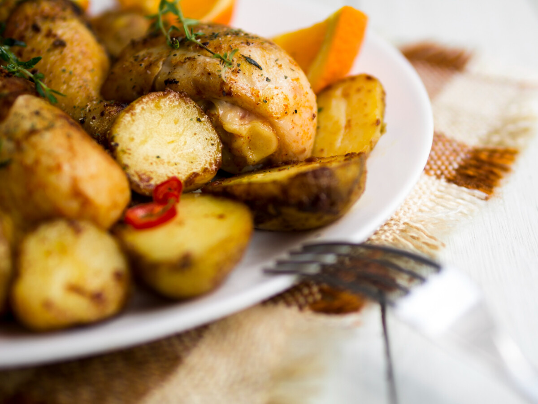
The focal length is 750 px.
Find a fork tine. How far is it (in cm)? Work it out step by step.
Pixel: (368, 247)
Opposite edges: (303, 245), (440, 266)
Apparent size = √((440 - 303)² + (266 - 245)²) = 139 px
Actual size ≈ 4.5 cm
Distance = focal length × actual size / apparent size = 750 × 4.5 / 139 = 24.3 cm
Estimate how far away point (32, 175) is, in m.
0.231
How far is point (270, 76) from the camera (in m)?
0.274
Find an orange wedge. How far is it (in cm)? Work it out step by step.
Pixel: (326, 46)
Opposite edges: (299, 65), (367, 18)
Apparent size = √((367 - 299)² + (65 - 18)²) = 83 px
Actual size ≈ 3.6 cm
Distance = focal length × actual size / apparent size = 750 × 3.6 / 83 = 32.5 cm
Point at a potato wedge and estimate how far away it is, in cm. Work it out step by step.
Pixel: (298, 191)
Opposite edges: (203, 191), (365, 180)
Apparent size = √((365 - 203)² + (191 - 180)²) = 162 px
Actual size ≈ 5.4 cm
Distance = focal length × actual size / apparent size = 750 × 5.4 / 162 = 25.0 cm
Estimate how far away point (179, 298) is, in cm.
23.1
